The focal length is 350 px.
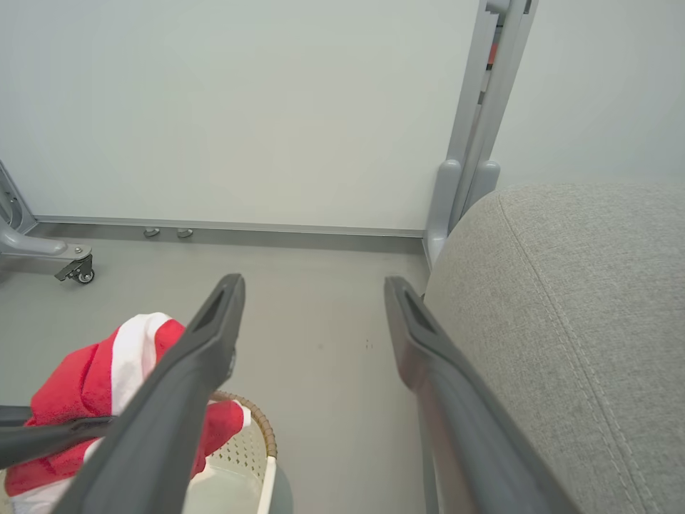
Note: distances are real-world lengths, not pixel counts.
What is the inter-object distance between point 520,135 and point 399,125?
194 millimetres

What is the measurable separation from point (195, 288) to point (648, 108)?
0.82m

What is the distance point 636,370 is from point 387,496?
0.33 metres

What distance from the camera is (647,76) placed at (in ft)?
1.76

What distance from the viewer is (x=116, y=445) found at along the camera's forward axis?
0.185ft

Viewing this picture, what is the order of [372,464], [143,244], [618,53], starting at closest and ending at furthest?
[372,464]
[618,53]
[143,244]

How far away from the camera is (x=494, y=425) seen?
6.7cm

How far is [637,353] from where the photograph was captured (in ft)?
0.69

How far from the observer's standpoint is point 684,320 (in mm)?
218

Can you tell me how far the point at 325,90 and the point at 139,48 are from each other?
308 millimetres

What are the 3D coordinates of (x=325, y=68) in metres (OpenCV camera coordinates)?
(-0.027, -0.295, 0.544)

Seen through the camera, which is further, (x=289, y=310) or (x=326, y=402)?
(x=289, y=310)

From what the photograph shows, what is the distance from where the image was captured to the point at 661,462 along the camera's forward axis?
0.560 ft

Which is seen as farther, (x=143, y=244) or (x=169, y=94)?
(x=143, y=244)

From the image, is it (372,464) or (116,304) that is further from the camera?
(116,304)

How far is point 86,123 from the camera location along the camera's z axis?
59.4 cm

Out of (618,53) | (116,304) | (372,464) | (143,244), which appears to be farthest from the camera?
(143,244)

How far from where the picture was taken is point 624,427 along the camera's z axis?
18.8cm

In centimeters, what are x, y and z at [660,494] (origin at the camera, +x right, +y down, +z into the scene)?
(14.2, 10.6, 16.3)

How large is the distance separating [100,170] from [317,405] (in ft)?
2.03

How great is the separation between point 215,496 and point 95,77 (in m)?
0.67

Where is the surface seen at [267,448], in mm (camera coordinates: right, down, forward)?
(-70, 182, 325)

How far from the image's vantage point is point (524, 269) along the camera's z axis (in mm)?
291
